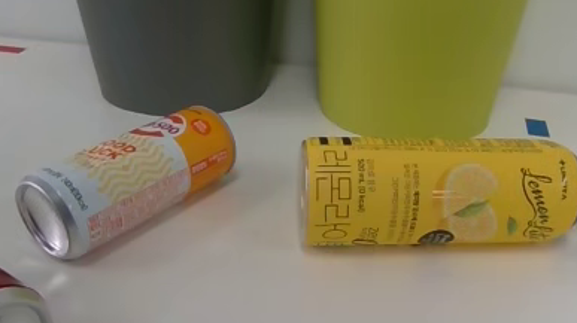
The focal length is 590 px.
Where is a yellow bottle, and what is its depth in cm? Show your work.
Location: (340, 189)
Edges: (468, 140), (468, 243)
Apparent span = 243 - 140 = 103 px
Real span ≈ 6.1 cm
Depth = focal length × real span / apparent span = 590 × 6.1 / 103 = 34.9 cm
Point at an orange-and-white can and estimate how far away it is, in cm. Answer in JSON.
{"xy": [87, 200], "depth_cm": 31.2}
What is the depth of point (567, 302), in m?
0.327
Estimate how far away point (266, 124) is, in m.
0.505
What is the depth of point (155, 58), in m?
0.478
